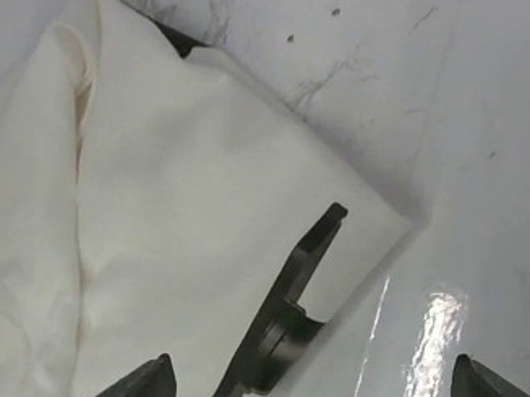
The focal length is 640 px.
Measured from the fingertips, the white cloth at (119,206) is 17 centimetres away.
